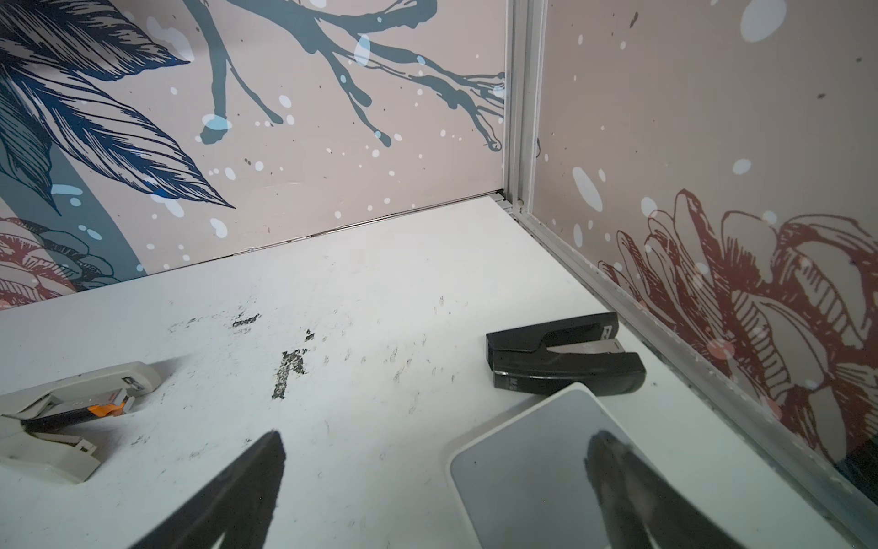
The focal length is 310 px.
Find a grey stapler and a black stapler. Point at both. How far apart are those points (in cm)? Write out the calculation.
Grey stapler: at (105, 399), depth ≈ 23.4 cm
Black stapler: at (528, 368), depth ≈ 21.3 cm
Offset across the image ≈ 31.8 cm
Depth offset = 23.4 − 21.3 = 2.1 cm
Total distance = √(offset across the image² + depth offset²) = √(31.8² + 2.1²) = 31.9 cm
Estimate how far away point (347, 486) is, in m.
0.192
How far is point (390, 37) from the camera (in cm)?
39.0
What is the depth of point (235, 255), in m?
0.462
